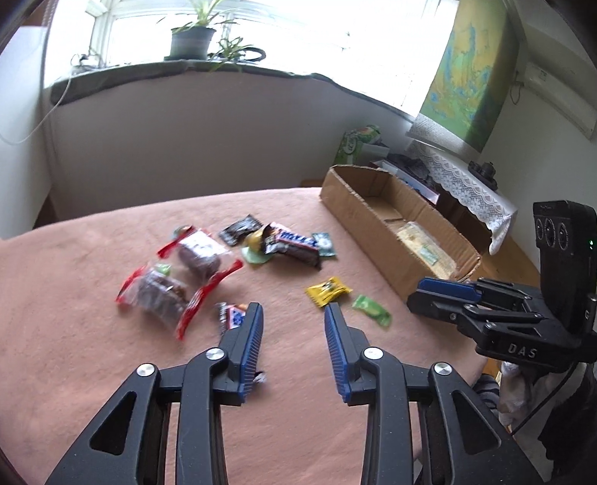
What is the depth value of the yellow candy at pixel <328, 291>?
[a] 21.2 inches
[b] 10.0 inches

[b]

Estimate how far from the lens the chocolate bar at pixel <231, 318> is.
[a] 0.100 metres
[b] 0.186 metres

[b]

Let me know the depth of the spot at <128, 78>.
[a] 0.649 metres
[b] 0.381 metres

[b]

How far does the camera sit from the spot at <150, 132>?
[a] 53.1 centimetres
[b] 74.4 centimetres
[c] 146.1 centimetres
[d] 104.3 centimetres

[a]

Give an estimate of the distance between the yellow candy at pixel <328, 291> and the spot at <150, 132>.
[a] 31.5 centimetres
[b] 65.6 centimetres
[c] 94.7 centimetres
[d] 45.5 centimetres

[b]

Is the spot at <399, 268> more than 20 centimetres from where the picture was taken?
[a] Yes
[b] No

[a]

